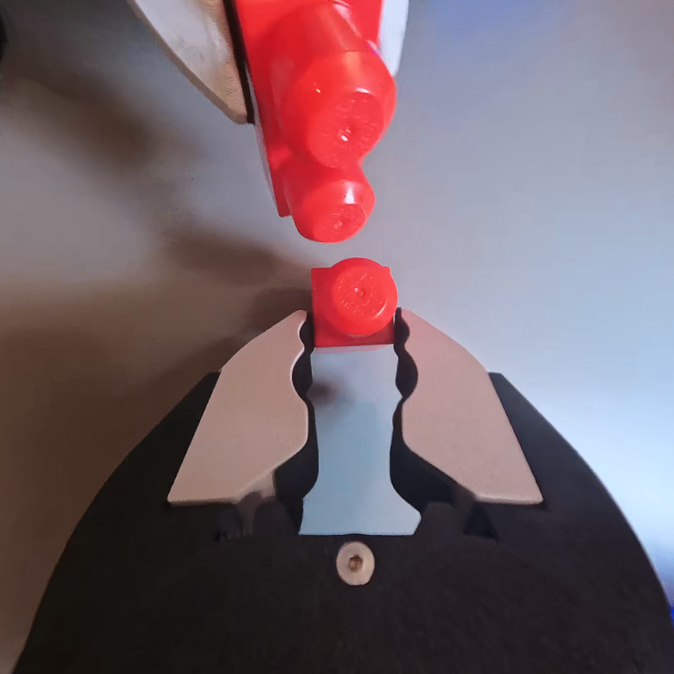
Operator: The point at (286, 134) or the point at (379, 247): which one is nearer the camera?
Robot: point at (286, 134)
Operator: The point at (515, 274) or the point at (358, 311): which one is nearer the camera?
Robot: point at (358, 311)
Operator: The point at (389, 148) or the point at (105, 380): which one is nearer the camera?
Robot: point at (105, 380)
Operator: Measure how far the point at (586, 3) and the point at (358, 311) are from each other. In cm, please. Number only.
Robot: 30.1
